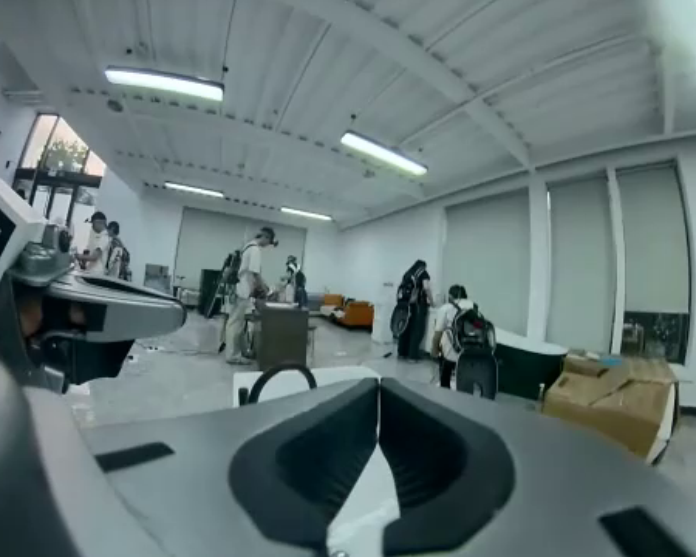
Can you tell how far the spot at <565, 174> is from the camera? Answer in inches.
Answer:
79.9in
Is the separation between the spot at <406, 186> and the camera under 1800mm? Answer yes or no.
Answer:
no
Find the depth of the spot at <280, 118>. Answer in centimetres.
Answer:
241.1cm
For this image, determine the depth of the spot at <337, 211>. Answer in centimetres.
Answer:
526.9cm
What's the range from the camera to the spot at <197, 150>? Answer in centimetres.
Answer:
332.4cm
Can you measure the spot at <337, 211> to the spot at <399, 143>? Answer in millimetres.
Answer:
2708mm
